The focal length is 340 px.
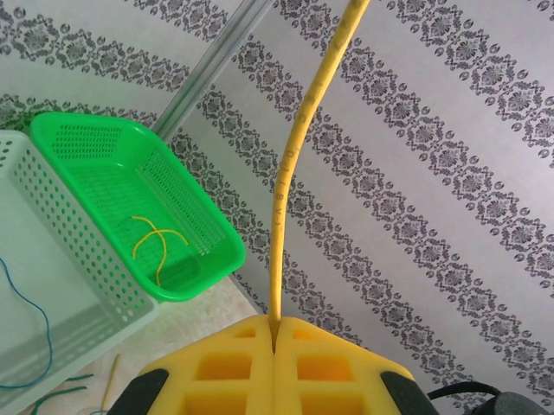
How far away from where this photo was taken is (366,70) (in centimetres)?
62.8

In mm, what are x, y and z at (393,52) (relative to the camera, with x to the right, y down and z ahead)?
(219, -283, 604)

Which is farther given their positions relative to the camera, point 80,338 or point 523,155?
point 523,155

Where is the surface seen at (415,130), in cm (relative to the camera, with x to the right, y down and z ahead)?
(26.2, -14.5, 61.3)

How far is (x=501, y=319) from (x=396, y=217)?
260mm

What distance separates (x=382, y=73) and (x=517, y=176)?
29.0 cm

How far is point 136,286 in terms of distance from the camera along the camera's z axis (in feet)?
1.510

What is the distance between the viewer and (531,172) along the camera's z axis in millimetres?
554

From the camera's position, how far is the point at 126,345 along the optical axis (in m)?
0.479

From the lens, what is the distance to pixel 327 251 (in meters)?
0.720

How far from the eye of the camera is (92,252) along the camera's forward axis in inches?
18.90

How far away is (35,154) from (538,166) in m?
0.782

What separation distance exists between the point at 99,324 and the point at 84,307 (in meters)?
0.033

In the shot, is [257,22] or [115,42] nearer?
[115,42]

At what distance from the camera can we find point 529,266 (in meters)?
0.579

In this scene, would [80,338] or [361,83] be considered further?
[361,83]

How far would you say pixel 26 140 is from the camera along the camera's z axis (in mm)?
492
